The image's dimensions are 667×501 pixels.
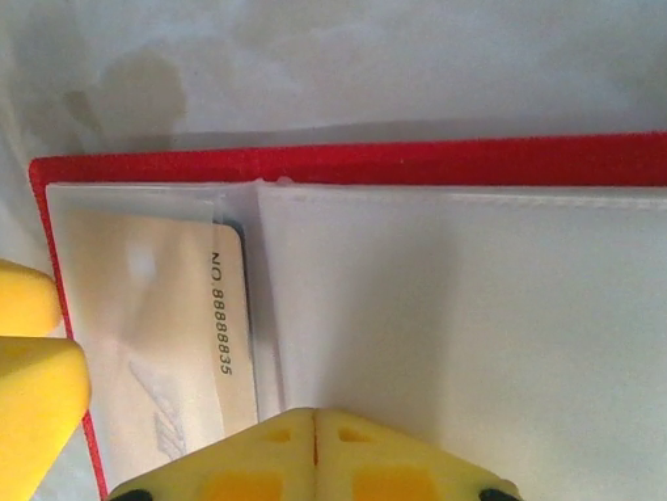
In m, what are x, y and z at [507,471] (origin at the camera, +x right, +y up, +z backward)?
(0.026, -0.033, -0.077)

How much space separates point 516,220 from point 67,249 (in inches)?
4.11

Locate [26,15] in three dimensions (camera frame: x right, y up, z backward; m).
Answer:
(-0.072, 0.055, -0.115)

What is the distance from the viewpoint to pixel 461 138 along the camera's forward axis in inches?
2.87

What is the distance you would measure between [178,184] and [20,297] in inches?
2.55

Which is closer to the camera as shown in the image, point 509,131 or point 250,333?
point 509,131

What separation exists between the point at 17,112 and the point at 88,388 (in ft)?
0.246

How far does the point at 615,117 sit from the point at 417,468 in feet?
0.169

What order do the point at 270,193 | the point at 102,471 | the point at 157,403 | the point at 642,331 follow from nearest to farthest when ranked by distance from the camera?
the point at 642,331 → the point at 270,193 → the point at 157,403 → the point at 102,471

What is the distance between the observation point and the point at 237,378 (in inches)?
4.00

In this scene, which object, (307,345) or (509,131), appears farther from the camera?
(307,345)

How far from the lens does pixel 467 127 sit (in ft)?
0.236

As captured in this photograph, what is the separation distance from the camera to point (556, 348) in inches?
2.69

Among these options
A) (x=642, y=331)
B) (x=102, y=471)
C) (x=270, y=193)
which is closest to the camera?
(x=642, y=331)

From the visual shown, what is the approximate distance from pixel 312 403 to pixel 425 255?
3.7cm

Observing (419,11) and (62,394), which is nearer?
(419,11)

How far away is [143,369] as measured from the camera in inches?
4.68

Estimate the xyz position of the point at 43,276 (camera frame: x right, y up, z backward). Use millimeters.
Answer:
(-77, -7, -134)

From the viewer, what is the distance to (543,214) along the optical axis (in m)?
0.065

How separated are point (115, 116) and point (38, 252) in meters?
0.058

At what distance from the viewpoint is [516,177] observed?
0.068m

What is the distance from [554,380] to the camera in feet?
0.229

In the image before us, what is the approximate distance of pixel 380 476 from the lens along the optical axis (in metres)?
0.072
